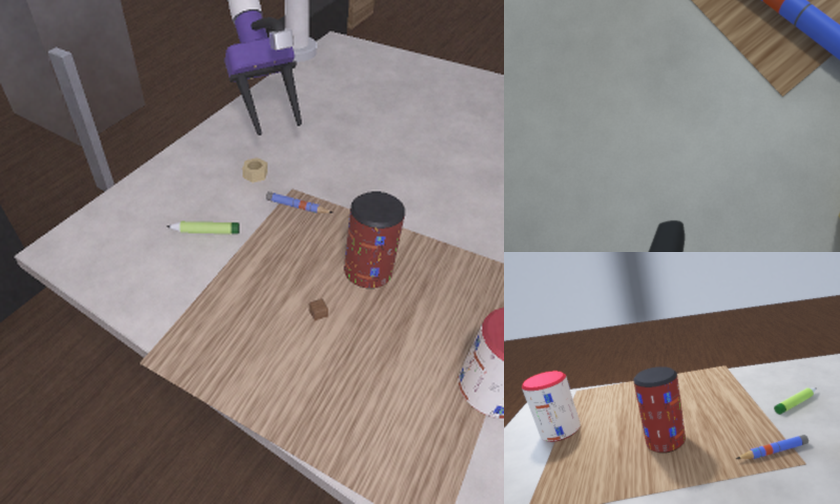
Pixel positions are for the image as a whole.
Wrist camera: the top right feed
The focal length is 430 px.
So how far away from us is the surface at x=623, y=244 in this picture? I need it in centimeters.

Around 20.7 centimeters.

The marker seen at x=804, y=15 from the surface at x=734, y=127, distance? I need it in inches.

Approximately 2.6 inches.

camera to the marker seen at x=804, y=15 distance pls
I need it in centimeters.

Looks like 20.4 centimeters.

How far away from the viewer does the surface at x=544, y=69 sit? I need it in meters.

I'd estimate 0.240 meters.

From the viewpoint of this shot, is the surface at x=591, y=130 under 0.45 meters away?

Yes

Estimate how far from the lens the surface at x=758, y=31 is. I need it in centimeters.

It's about 22.0 centimeters away.

